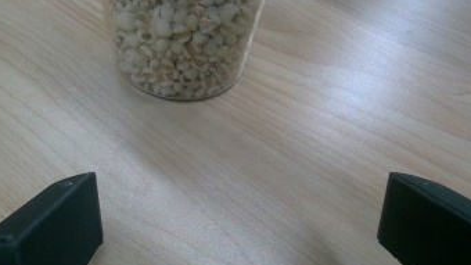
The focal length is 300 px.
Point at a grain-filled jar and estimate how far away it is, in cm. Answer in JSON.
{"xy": [180, 36], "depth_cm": 11.0}
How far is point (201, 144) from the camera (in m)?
0.129
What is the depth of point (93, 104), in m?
0.131
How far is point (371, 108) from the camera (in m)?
0.156
